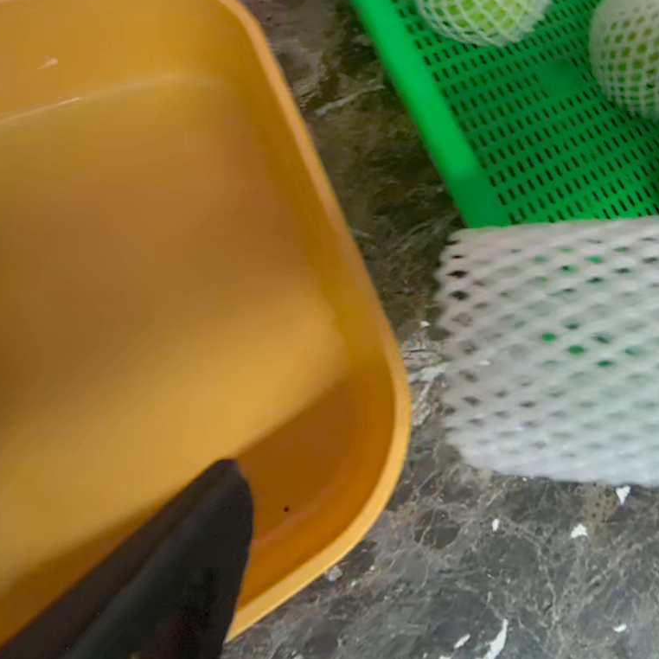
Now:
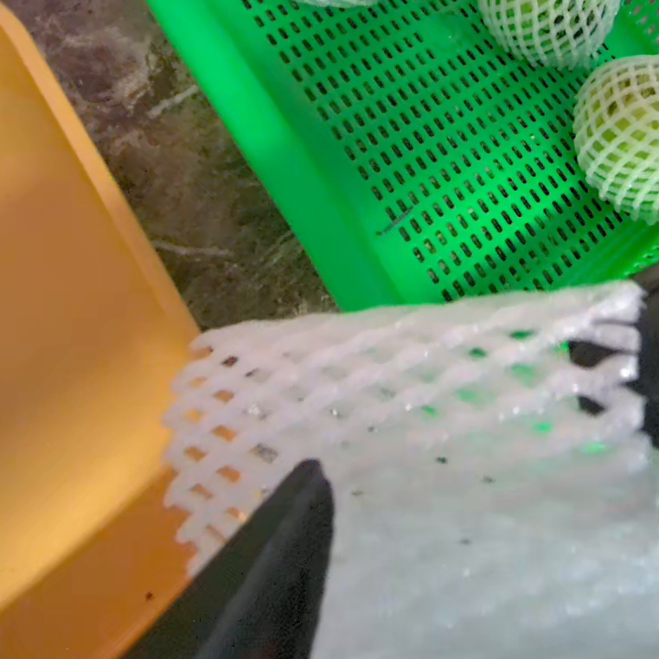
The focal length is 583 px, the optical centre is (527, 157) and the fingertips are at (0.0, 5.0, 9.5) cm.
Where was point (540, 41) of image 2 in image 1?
[645, 94]
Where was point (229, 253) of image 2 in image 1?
[369, 236]
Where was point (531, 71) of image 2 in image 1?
[628, 120]
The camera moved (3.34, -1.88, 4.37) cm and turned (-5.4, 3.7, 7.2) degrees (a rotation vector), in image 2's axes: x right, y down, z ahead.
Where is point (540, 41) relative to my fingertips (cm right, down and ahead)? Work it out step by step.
In image 1: (645, 94)
Lens distortion: small
Without the rotation = (645, 94) rotated by (5.4, -3.7, -7.2) degrees = (596, 27)
Parallax in x = 596 − 540 = 56 px
Pixels from centre = 596 − 527 = 69 px
Depth = (focal length × move right − pixels from centre × move ahead) ÷ parallax = (583 × 3.34 − 69 × 4.37) ÷ 56 = (1947.22 − 301.53) ÷ 56 = 1645.69 ÷ 56 = 29.4 cm
Right of the camera ≈ 0.7 cm
Down from the camera ≈ -5.5 cm
From the fingertips = (right, down, depth) − fingertips = (0.7, -5.5, 29.4) − (0.0, 5.0, 9.5) = (0.7, -10.5, 19.9) cm
Between the fingers? no
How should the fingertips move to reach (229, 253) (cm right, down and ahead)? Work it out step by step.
In image 1: (369, 236)
Lens distortion: small
Without the rotation = (369, 236) rotated by (5.4, -3.7, -7.2) degrees = (338, 203)
Parallax in x = 338 − 229 = 109 px
Pixels from centre = 338 − 527 = -189 px
Depth = (focal length × move right − pixels from centre × move ahead) ÷ parallax = (583 × 3.34 − (-189) × 4.37) ÷ 109 = (1947.22 − (-825.93)) ÷ 109 = 2773.15 ÷ 109 = 25.4 cm
Right of the camera ≈ -12.9 cm
Down from the camera ≈ 3.9 cm
From the fingertips = (right, down, depth) − fingertips = (-12.9, 3.9, 25.4) − (0.0, 5.0, 9.5) = (-12.9, -1.1, 15.9) cm
Between the fingers? no
